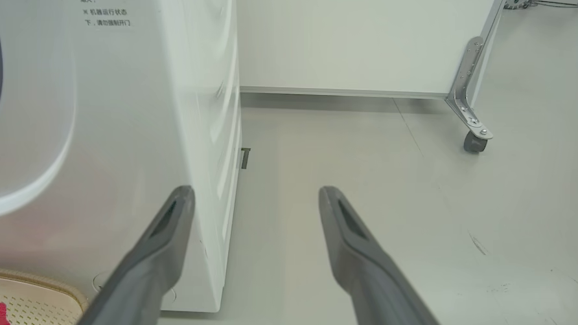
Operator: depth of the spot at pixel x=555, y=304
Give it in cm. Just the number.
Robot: 51.2
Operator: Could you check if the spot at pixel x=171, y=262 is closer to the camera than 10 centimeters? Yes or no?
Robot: Yes
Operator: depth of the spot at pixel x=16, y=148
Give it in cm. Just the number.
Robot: 24.7
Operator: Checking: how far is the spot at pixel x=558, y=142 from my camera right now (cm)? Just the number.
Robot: 86.8
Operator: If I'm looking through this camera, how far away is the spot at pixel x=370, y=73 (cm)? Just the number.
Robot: 84.9
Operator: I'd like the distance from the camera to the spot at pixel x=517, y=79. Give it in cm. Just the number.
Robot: 117.1
